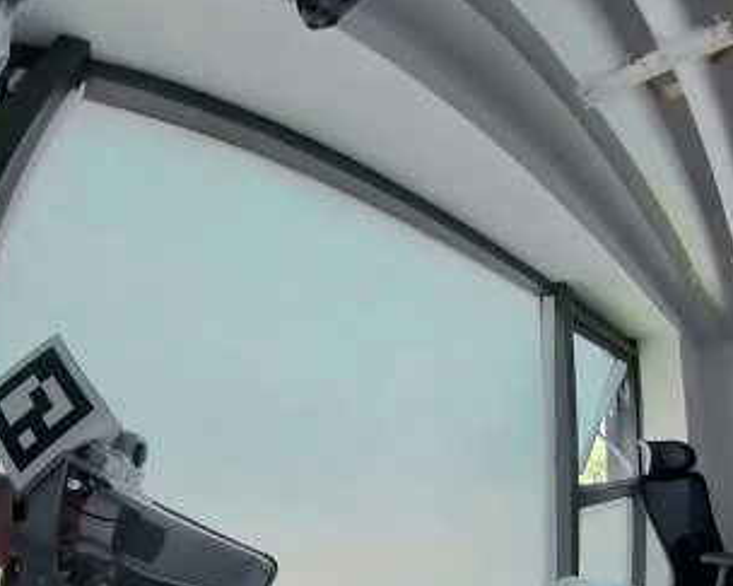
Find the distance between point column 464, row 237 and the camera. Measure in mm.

I'd estimate 1137 mm.

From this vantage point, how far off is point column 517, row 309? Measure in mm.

Close to 1305 mm.

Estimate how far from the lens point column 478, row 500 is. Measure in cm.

About 93.3 cm.

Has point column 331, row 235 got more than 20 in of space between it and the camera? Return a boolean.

true

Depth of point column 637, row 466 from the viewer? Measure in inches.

Around 56.5 in.

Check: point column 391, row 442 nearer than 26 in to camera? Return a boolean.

false

